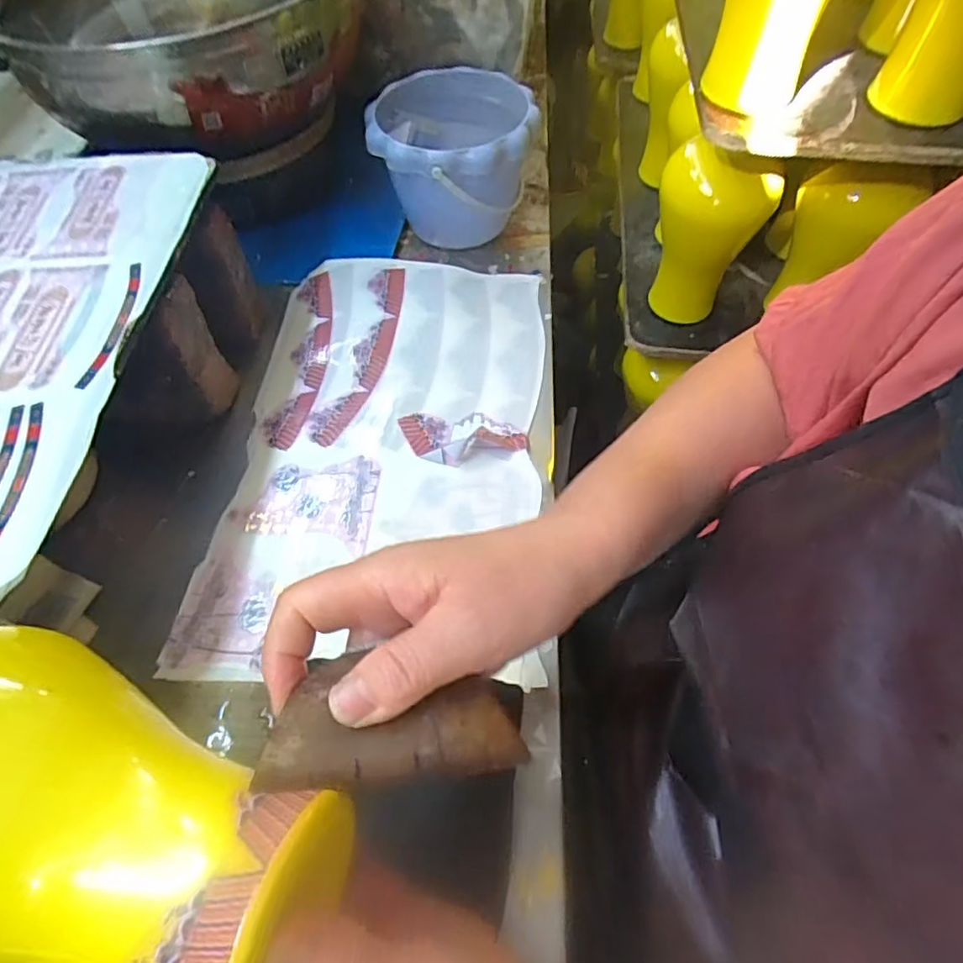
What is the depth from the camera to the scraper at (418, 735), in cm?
21.7
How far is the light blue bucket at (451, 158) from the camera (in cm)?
58.1
